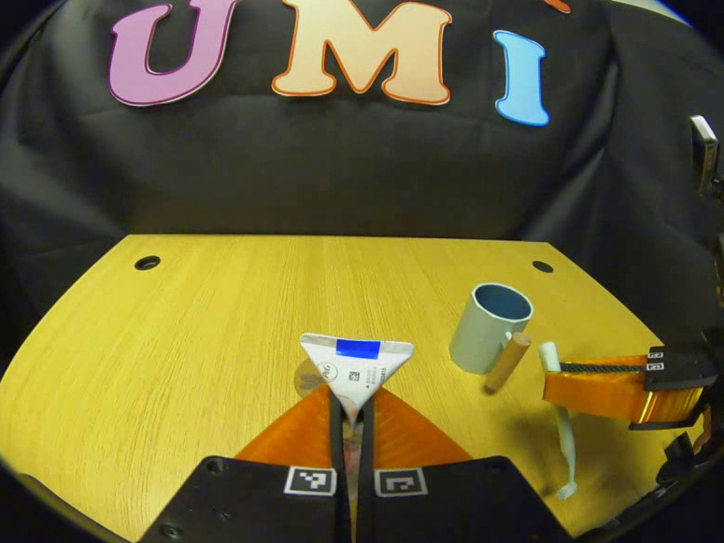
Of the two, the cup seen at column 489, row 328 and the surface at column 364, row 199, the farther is the surface at column 364, row 199.
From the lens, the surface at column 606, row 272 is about 28.5 inches away.
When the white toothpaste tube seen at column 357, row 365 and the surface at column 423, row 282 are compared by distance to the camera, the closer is the white toothpaste tube seen at column 357, row 365.
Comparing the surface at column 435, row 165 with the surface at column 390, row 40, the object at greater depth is the surface at column 435, row 165.
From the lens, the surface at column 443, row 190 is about 24.6 inches away.
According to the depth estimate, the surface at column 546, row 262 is 25.7 inches from the camera.
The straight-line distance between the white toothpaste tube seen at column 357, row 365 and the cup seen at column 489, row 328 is 8.8 inches.
